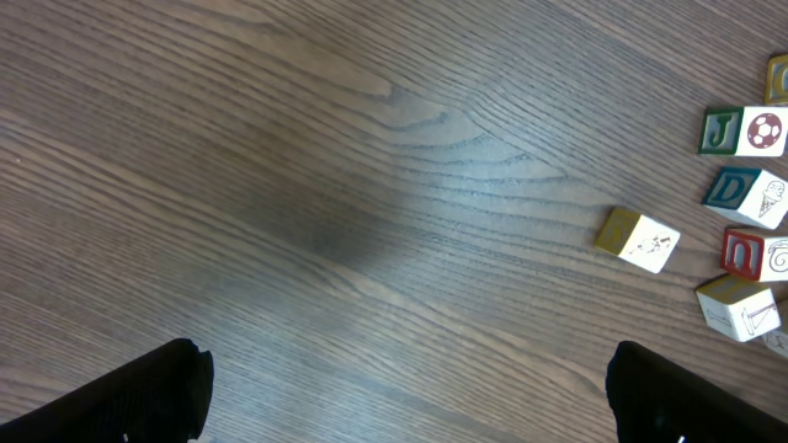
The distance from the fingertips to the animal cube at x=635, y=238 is 218 mm.
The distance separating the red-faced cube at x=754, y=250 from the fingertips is 295 mm.
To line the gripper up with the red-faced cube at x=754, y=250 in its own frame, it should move 240 mm to the right and 61 mm down.
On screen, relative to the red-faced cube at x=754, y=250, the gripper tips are lower.
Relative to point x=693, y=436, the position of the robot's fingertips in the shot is higher.
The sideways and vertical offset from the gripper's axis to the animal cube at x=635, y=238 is 152 mm to the right and 47 mm down.
